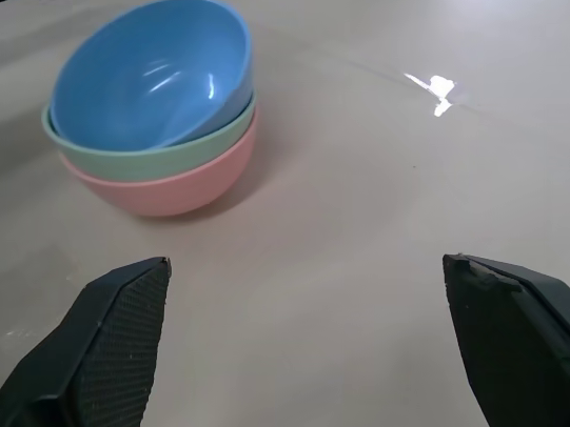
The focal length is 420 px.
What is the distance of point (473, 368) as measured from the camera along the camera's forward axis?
0.281 ft

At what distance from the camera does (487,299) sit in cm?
8.1

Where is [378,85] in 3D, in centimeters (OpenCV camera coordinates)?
(8.0, -10.9, 35.9)

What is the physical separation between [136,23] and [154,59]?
2.5 centimetres

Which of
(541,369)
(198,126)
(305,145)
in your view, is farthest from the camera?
(305,145)

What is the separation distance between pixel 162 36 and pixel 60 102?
0.278 ft

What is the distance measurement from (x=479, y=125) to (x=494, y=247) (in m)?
0.119

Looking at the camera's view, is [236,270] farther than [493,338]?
Yes

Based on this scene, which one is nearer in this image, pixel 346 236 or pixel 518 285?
pixel 518 285

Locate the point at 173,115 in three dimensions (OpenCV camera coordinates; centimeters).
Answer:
(-7.8, -6.9, 28.9)

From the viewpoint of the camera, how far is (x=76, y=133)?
247 millimetres

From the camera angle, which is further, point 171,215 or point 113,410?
point 171,215

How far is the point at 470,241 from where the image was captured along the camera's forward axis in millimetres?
237

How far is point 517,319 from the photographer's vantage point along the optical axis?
71mm

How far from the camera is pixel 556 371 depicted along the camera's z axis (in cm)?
6.2

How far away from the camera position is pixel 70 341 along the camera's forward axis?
62 millimetres

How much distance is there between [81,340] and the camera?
0.061m

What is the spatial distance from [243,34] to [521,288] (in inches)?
8.94

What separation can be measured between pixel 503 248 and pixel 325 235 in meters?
0.098

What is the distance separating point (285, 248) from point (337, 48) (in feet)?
0.810

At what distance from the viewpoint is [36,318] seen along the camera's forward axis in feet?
0.749

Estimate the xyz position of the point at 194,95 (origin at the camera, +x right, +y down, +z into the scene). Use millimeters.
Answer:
(-64, -83, 292)

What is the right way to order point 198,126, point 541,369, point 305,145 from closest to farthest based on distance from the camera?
point 541,369, point 198,126, point 305,145
